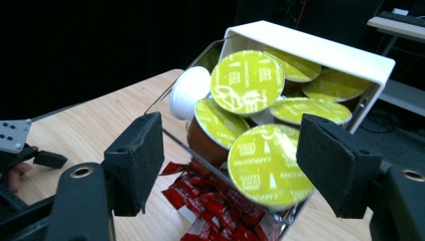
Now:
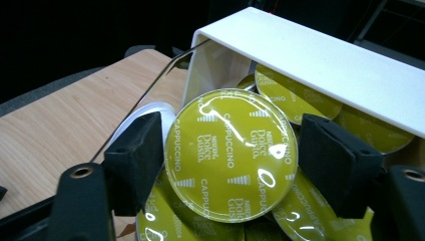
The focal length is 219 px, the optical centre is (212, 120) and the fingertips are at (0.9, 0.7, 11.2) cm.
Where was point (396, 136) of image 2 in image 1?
[354, 90]
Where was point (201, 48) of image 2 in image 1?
[231, 40]
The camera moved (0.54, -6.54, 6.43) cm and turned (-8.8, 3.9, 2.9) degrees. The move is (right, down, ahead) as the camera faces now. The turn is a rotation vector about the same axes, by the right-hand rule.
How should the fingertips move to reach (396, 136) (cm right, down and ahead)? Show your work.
Match in image 1: (354, 90)
Lens distortion: small
Corrected for the turn = (354, 90) rotated by (8.8, -3.9, -2.9) degrees = (336, 50)
Disparity in y = 50 − 136 = -86 px
Pixels from centre = 50 − 120 = -70 px
Depth = (focal length × move down − pixels from centre × move ahead) / disparity = (219 × (-6.54) − (-70) × 6.43) / (-86) = (-1432.26 − (-450.1)) / (-86) = -982.16 / (-86) = 11.4 cm
Right of the camera = (x − centre x) × depth / focal length = (396 − 212) × 11.4 / 219 = 9.6 cm
Down from the camera = (y − centre y) × depth / focal length = (136 − 120) × 11.4 / 219 = 0.8 cm
Offset = (right, down, depth) − fingertips = (9.6, 0.8, 11.4) − (0.9, 0.7, 11.2) = (8.7, 0.1, 0.2) cm
Between the fingers? no
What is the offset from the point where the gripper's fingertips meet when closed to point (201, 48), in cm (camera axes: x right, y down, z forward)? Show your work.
Match in image 1: (231, 40)
Lens distortion: small
Corrected for the turn = (231, 40) rotated by (8.8, -3.9, -2.9) degrees = (212, -1)
Disparity in y = -1 − 48 = -49 px
Pixels from centre = -1 − 120 = -121 px
Depth = (focal length × move down − pixels from centre × move ahead) / disparity = (219 × (-6.54) − (-121) × 6.43) / (-49) = (-1432.26 − (-778.03)) / (-49) = -654.23 / (-49) = 13.4 cm
Right of the camera = (x − centre x) × depth / focal length = (201 − 212) × 13.4 / 219 = -0.7 cm
Down from the camera = (y − centre y) × depth / focal length = (48 − 120) × 13.4 / 219 = -4.4 cm
Offset = (right, down, depth) − fingertips = (-0.7, -4.4, 13.4) − (0.9, 0.7, 11.2) = (-1.6, -5.1, 2.2) cm
Between the fingers? no
